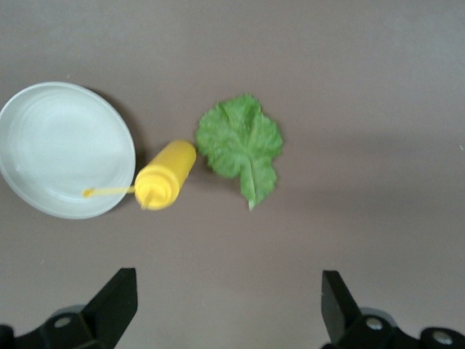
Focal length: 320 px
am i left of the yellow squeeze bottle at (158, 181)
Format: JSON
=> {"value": false}
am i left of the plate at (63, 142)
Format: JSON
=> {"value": false}
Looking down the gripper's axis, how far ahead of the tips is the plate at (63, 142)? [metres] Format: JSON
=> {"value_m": 0.309}
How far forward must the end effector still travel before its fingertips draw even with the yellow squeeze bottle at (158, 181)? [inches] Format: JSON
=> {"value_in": 6.6}
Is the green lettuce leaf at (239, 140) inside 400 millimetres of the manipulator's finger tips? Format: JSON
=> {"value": true}
